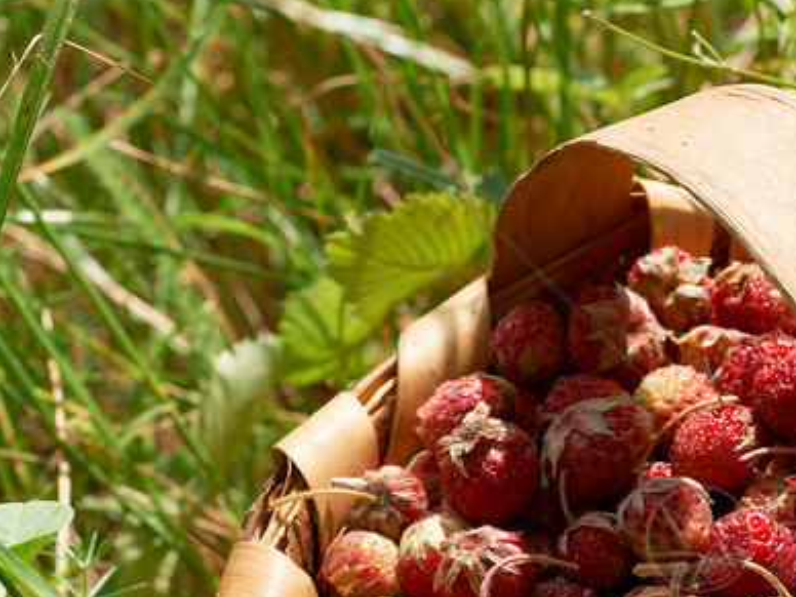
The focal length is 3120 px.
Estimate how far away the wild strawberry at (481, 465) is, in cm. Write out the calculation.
Endpoints: (483, 404), (483, 524)
Physical size ≈ 2.1 cm
Apparent size = 524 − 404 = 120 px
Distance = focal length × physical size ÷ apparent size = 3120 × 2.1 ÷ 120 = 54.6 cm
